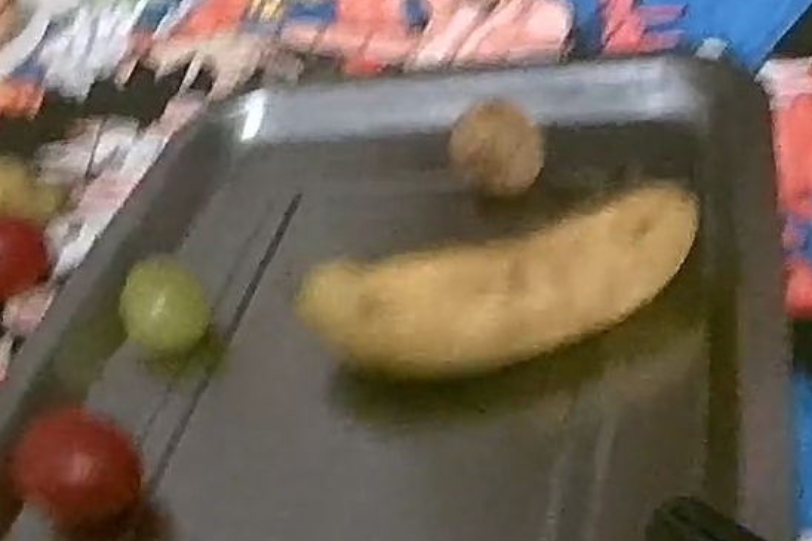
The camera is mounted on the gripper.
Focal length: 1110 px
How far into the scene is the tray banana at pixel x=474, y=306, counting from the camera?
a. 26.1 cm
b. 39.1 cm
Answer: a
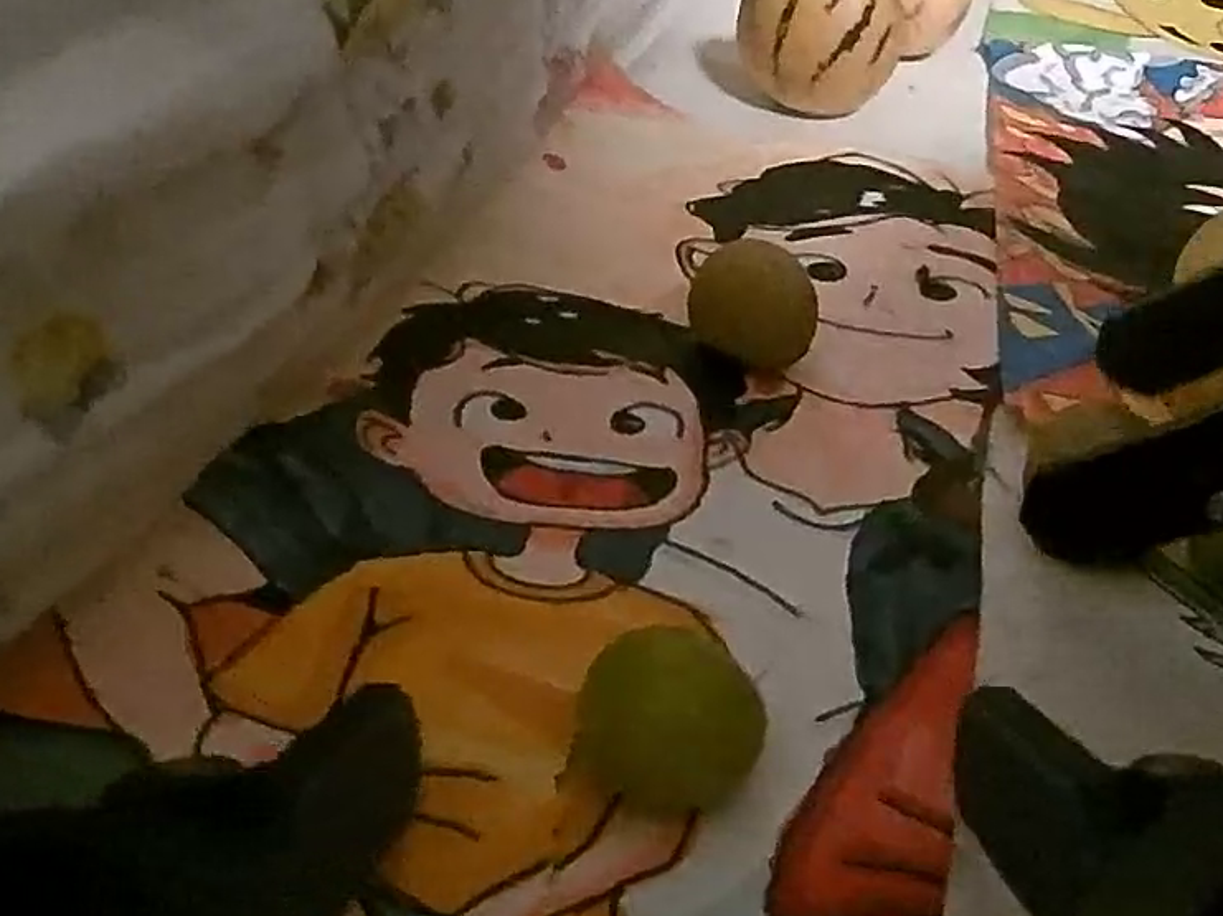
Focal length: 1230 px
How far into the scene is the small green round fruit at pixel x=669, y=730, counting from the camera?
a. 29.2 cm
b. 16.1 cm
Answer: b
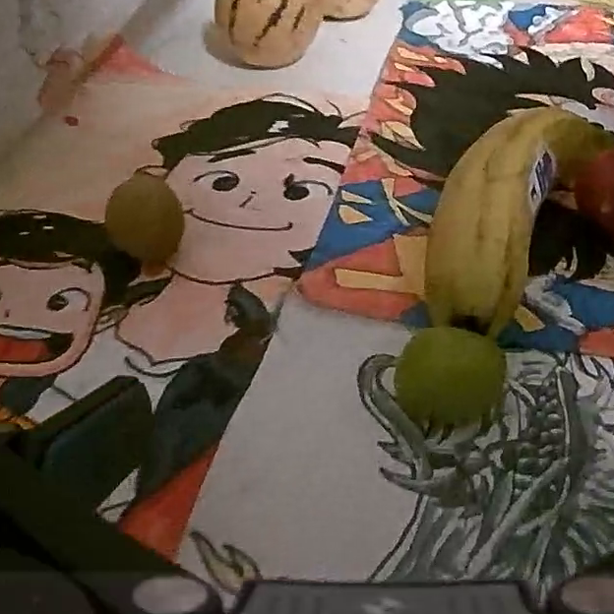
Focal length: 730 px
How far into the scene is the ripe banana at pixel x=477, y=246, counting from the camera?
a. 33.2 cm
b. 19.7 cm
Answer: b
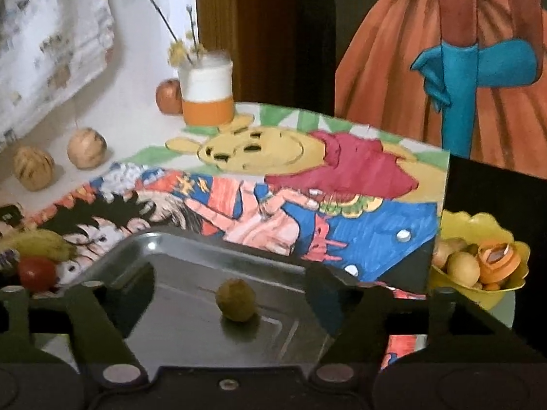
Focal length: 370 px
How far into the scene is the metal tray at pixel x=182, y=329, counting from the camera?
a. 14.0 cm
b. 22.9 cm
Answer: b
